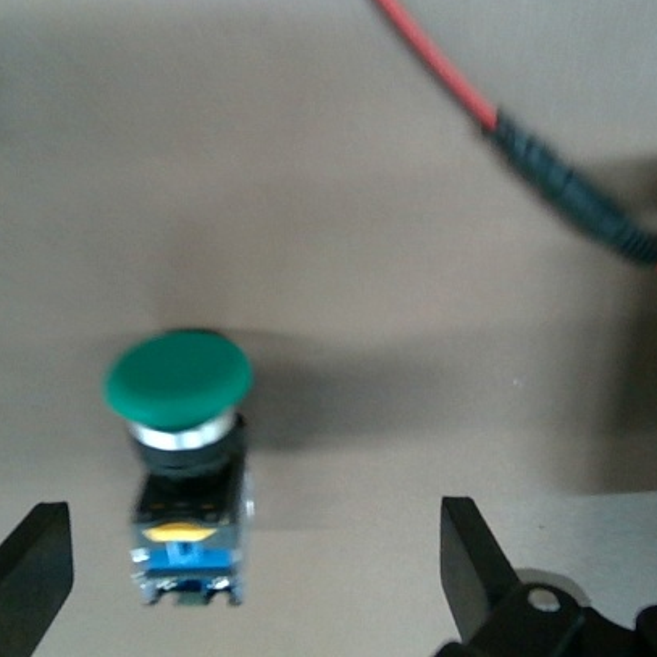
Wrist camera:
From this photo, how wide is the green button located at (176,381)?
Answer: Roughly 0.039 m.
